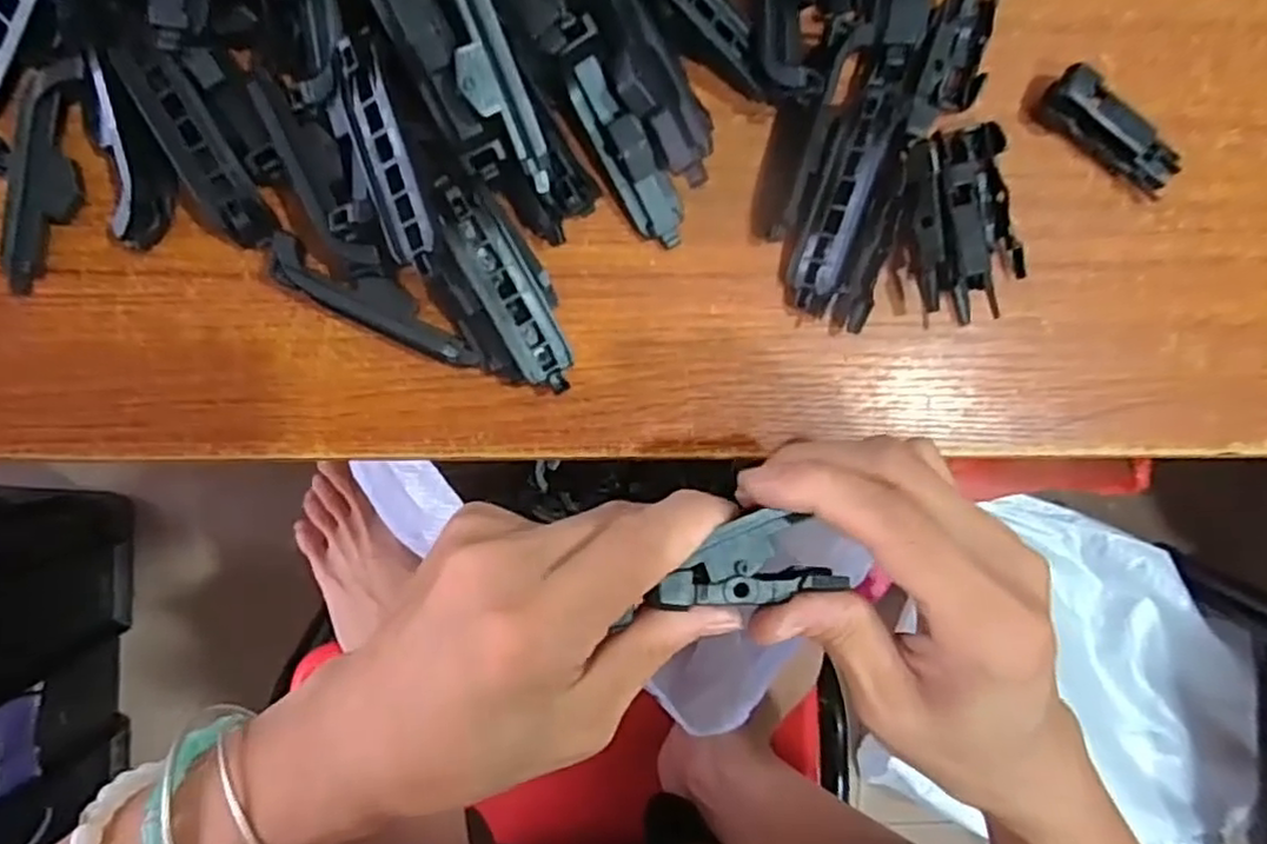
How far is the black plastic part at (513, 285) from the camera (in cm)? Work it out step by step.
Opposite edges: (453, 180), (541, 389)
Physical size ~ 7.5 cm
Size in pixels = sqrt((541 - 453)**2 + (389 - 180)**2) = 227 px
Focal length ~ 750 px
Distance from the camera = focal length * physical size / size in pixels = 750 * 7.5 / 227 = 24.8 cm
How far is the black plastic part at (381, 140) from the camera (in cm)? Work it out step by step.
Opposite edges: (345, 38), (424, 272)
Physical size ~ 7.6 cm
Size in pixels = sqrt((424 - 345)**2 + (272 - 38)**2) = 247 px
Distance from the camera = focal length * physical size / size in pixels = 750 * 7.6 / 247 = 23.1 cm
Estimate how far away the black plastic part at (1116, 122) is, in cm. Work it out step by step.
Opposite edges: (1052, 80), (1163, 190)
Physical size ~ 5.5 cm
Size in pixels = sqrt((1163 - 1052)**2 + (190 - 80)**2) = 156 px
Distance from the camera = focal length * physical size / size in pixels = 750 * 5.5 / 156 = 26.4 cm
